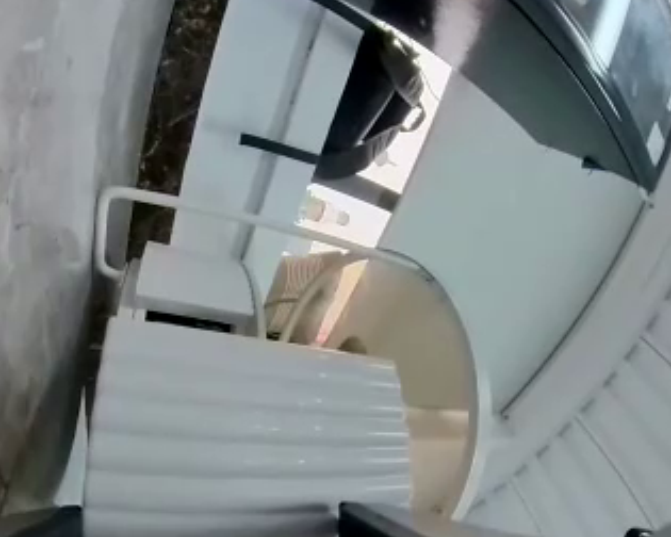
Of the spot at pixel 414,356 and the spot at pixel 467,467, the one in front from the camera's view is the spot at pixel 467,467.
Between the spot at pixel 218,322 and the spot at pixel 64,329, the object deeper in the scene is the spot at pixel 218,322.
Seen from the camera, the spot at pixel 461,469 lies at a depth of 13.3 inches.
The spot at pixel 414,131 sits 44.5 inches from the camera.
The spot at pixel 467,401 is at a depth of 14.7 inches.
